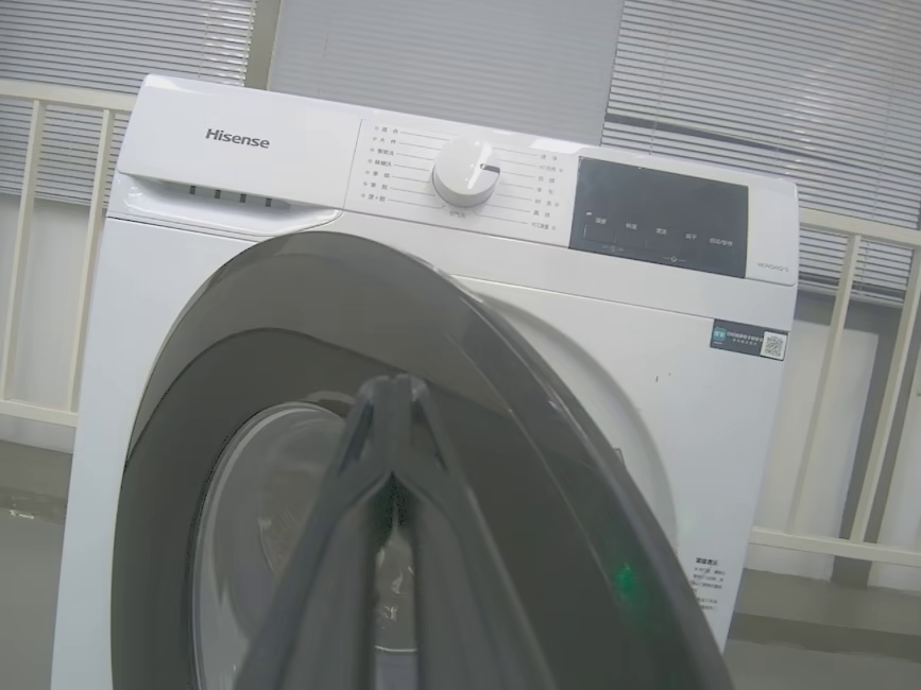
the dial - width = 46 millimetres.
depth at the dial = 380 millimetres.
